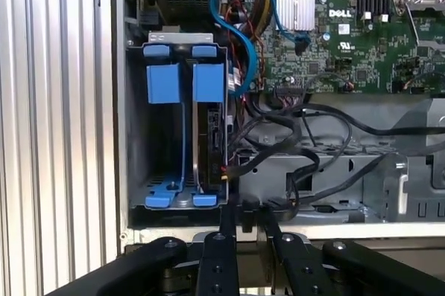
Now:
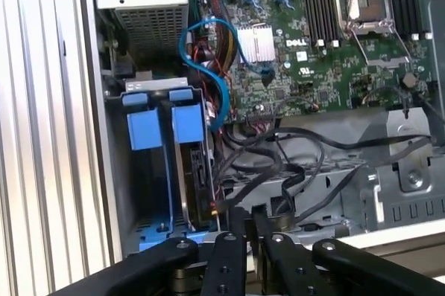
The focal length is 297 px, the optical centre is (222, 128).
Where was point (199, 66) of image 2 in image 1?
[230, 26]
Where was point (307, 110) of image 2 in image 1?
[341, 88]
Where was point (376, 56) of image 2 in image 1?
[429, 36]
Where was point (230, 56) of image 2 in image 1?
[265, 19]
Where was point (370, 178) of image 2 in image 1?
[398, 166]
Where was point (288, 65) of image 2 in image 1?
[328, 38]
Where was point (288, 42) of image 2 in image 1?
[331, 11]
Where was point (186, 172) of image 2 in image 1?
[201, 133]
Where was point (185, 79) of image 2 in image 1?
[210, 35]
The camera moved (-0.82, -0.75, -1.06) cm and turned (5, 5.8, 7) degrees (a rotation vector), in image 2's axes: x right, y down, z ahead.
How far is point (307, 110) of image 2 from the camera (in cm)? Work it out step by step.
In image 1: (341, 88)
Lens distortion: small
Corrected for the turn = (341, 88) rotated by (-5, -5.8, -7) degrees = (303, 103)
Disparity in y = 103 - 110 = -7 px, too small to triangulate
Depth by eye ≈ 36.8 cm
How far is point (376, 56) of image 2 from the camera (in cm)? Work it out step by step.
In image 1: (429, 36)
Lens distortion: small
Corrected for the turn = (429, 36) rotated by (-5, -5.8, -7) degrees = (373, 48)
Disparity in y = 48 - 56 = -8 px, too small to triangulate
Depth by eye ≈ 39.0 cm
